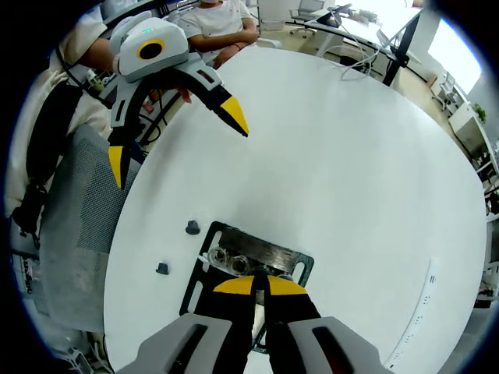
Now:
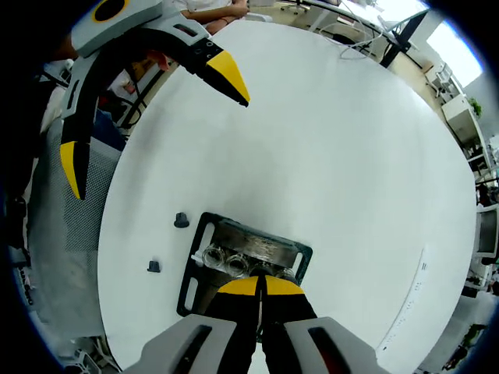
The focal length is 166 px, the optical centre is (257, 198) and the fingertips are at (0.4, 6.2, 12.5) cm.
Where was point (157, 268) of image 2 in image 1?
[165, 270]
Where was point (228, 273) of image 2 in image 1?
[230, 273]
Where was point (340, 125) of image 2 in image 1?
[341, 143]
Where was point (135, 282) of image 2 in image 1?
[142, 283]
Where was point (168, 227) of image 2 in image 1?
[180, 233]
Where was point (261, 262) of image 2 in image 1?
[262, 265]
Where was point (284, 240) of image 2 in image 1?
[287, 248]
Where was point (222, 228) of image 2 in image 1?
[228, 233]
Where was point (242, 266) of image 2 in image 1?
[243, 267]
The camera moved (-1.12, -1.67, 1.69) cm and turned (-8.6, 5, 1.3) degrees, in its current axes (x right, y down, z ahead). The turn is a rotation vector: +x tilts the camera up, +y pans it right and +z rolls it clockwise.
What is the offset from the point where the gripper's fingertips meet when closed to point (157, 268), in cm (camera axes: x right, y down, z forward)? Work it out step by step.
In image 1: (165, 270)
Lens distortion: large, but it mostly cancels out here
With the camera's turn undone = (165, 270) rotated by (8.6, -5, -1.3) degrees = (152, 247)
Parallax in y = 247 - 268 = -21 px
Pixels from centre = 247 - 198 = 49 px
Depth = (focal length * move down - pixels from centre * move ahead) / parallax = (166 * (-1.67) - 49 * 1.69) / (-21) = (-277.22 - 82.81) / (-21) = -360.03 / (-21) = 17.1 cm
Right of the camera ≈ -12.9 cm
Down from the camera ≈ 9.1 cm
Offset = (right, down, depth) - fingertips = (-12.9, 9.1, 17.1) - (0.4, 6.2, 12.5) = (-13.3, 2.9, 4.6) cm
If I closed now, would that point be between the fingertips? no
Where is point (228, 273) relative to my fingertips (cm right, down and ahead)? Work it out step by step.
In image 1: (230, 273)
Lens distortion: small
With the camera's turn undone = (230, 273) rotated by (8.6, -5, -1.3) degrees = (218, 246)
Parallax in y = 246 - 273 = -27 px
Pixels from centre = 246 - 198 = 48 px
Depth = (focal length * move down - pixels from centre * move ahead) / parallax = (166 * (-1.67) - 48 * 1.69) / (-27) = (-277.22 - 81.12) / (-27) = -358.34 / (-27) = 13.3 cm
Right of the camera ≈ -2.6 cm
Down from the camera ≈ 6.5 cm
Offset = (right, down, depth) - fingertips = (-2.6, 6.5, 13.3) - (0.4, 6.2, 12.5) = (-3.0, 0.3, 0.8) cm
If I closed now, would that point be between the fingertips? maybe
